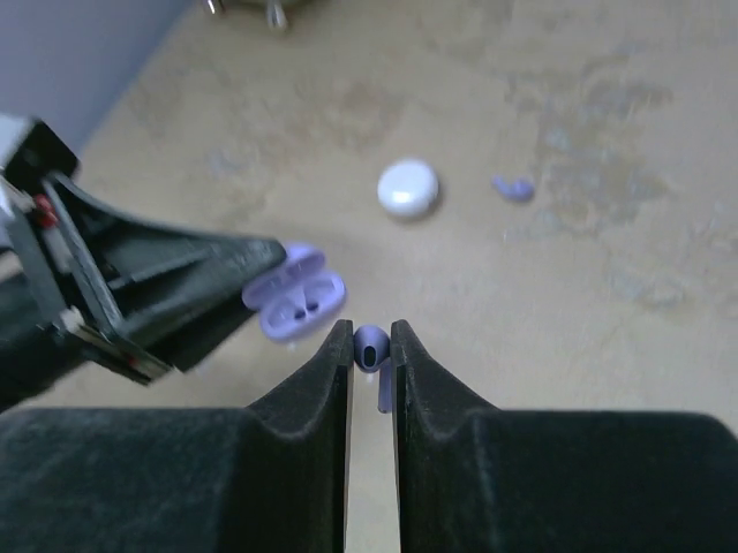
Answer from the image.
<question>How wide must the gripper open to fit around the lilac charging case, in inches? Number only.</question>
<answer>1.8</answer>
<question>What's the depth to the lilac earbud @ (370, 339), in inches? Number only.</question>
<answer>5.8</answer>
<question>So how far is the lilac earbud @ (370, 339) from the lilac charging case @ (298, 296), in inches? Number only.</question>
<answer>3.9</answer>
